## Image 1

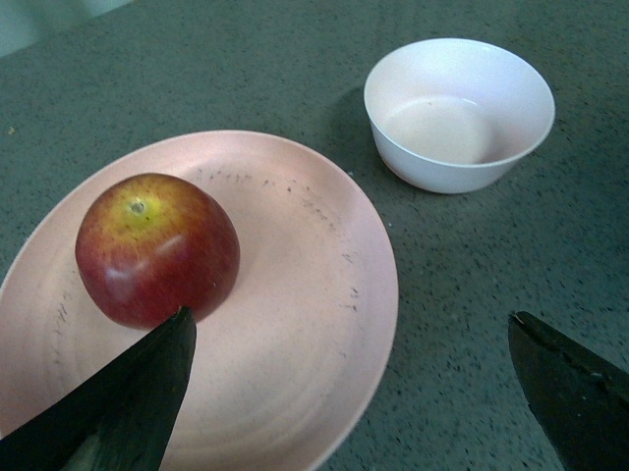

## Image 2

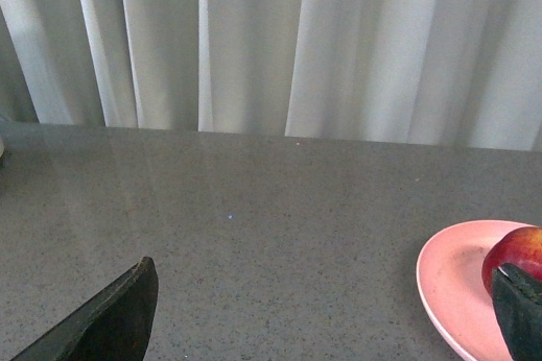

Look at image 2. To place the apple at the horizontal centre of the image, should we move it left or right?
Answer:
left
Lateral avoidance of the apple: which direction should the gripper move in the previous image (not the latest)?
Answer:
right
